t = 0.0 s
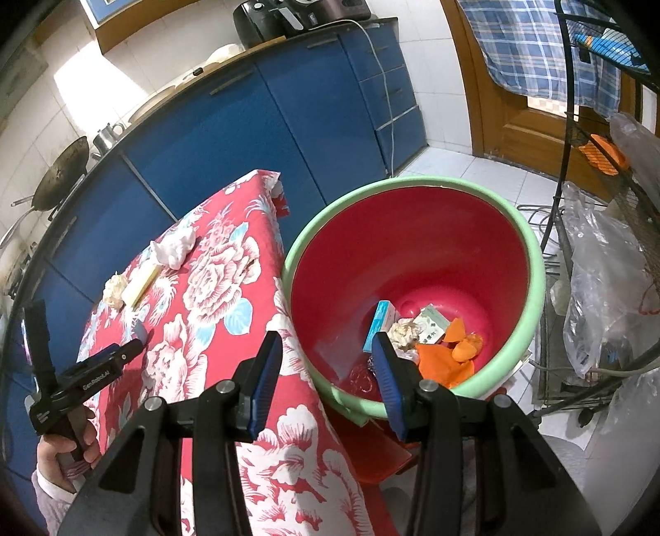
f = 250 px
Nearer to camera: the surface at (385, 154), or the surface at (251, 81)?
the surface at (251, 81)
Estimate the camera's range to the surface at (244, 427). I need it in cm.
~6.3 cm
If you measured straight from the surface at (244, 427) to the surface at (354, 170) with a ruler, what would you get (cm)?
~106.4 cm
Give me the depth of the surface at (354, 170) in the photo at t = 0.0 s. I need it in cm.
~100.4 cm
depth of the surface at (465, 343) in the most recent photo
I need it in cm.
~33.5 cm
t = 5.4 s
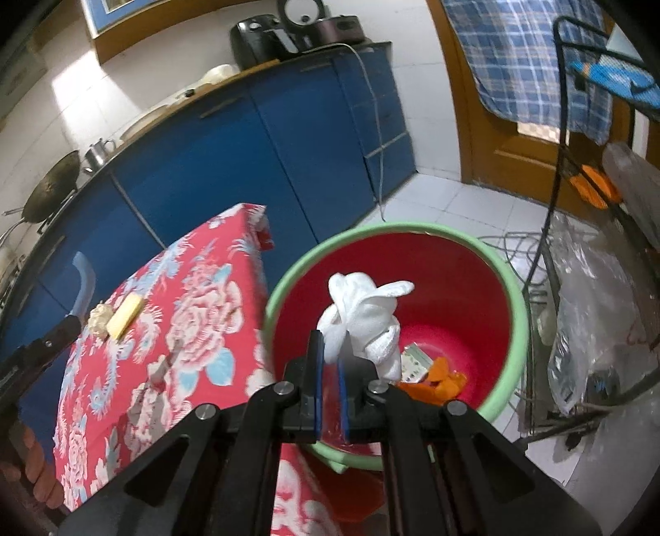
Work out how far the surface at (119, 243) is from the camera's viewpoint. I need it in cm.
~52.3 cm
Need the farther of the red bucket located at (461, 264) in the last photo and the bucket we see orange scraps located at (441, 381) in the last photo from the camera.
the bucket we see orange scraps
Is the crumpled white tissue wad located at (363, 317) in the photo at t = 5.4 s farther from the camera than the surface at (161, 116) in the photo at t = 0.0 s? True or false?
false
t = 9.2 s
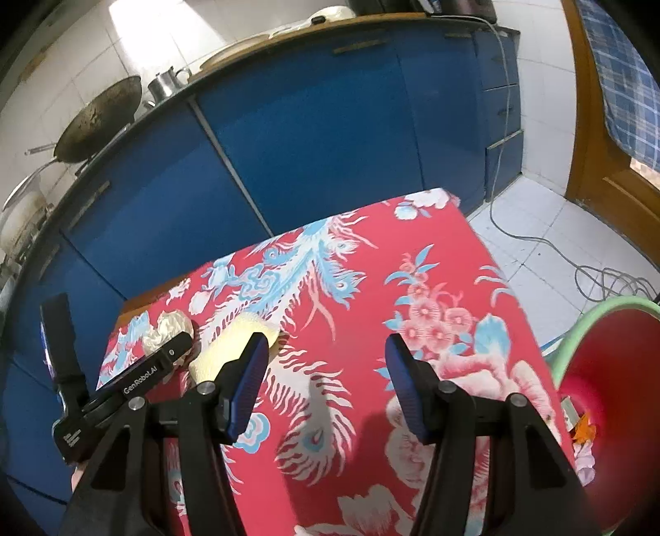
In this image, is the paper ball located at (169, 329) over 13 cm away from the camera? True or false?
true
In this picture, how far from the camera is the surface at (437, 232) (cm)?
~22.4 cm
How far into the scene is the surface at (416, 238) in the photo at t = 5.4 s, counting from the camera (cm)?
~26.5 cm
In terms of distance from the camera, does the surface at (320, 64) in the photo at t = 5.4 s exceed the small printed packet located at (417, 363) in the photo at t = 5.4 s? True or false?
true
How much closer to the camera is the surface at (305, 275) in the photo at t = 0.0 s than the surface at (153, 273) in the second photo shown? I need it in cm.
9.0 cm
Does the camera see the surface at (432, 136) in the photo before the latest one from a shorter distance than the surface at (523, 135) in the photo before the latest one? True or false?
false
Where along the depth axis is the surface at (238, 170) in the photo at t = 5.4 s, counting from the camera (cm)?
~70.0 cm
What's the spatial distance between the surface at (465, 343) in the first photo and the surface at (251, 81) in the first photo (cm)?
~85.0 cm
